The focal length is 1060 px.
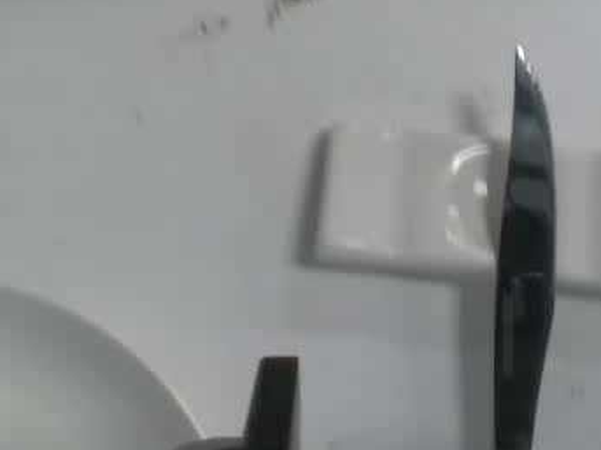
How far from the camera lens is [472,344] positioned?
0.327 meters

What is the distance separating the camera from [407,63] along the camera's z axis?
0.335 metres

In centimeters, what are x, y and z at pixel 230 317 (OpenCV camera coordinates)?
(-2.1, 2.8, 32.3)

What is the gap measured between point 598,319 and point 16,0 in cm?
20.5

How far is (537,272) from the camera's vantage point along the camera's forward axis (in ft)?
1.018

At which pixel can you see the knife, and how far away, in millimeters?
[524,303], 311 millimeters

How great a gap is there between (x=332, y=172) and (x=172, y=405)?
8.1cm

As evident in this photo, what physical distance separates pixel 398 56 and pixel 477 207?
0.057m

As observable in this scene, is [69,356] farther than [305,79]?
No

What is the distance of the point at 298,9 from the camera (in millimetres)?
335

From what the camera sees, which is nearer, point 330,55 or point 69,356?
point 69,356

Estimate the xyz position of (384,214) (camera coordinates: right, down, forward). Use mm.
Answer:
(25, -3, 311)

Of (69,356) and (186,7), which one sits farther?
(186,7)

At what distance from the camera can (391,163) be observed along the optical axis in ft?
1.032

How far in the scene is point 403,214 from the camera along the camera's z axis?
31.2cm

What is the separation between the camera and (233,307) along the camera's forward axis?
32.3 centimetres

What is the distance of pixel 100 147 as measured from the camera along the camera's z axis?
0.326m

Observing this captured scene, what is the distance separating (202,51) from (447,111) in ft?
0.260
